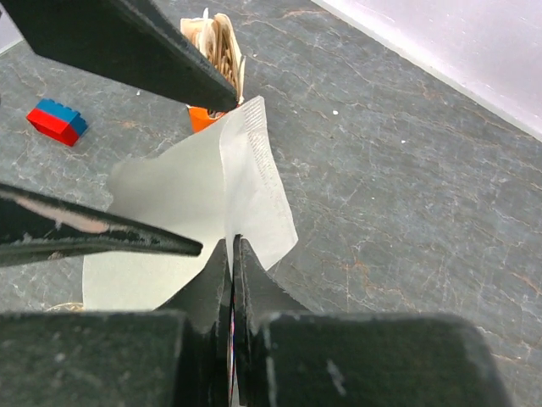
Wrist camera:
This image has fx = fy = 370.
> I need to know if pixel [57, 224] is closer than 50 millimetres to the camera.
No
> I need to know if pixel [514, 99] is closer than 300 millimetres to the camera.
No
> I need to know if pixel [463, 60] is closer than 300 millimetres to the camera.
No
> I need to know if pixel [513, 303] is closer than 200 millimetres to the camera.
No
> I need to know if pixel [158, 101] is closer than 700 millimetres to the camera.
Yes
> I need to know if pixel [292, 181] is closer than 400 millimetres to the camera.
No
